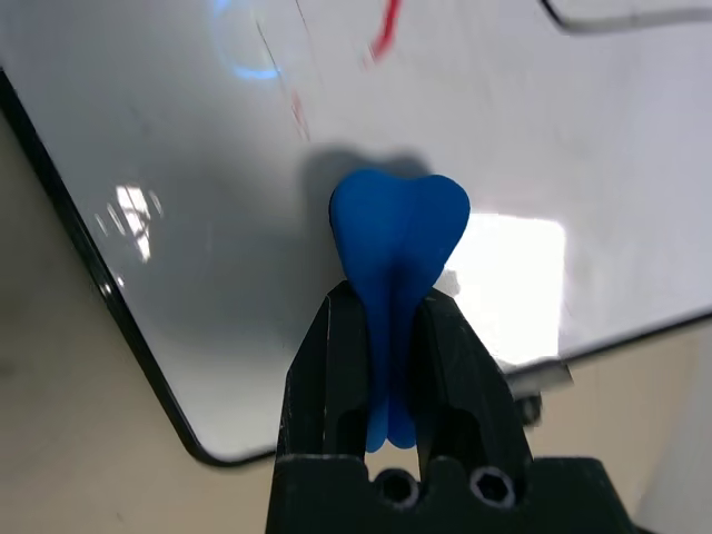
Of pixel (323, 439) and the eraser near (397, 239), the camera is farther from the eraser near (397, 239).
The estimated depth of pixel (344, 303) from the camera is 10.4 cm.
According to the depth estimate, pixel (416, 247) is 10.8 cm from the camera.
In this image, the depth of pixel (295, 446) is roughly 7.3 cm.
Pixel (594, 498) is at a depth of 6.2 cm.
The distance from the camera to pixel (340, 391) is 8.0 cm.
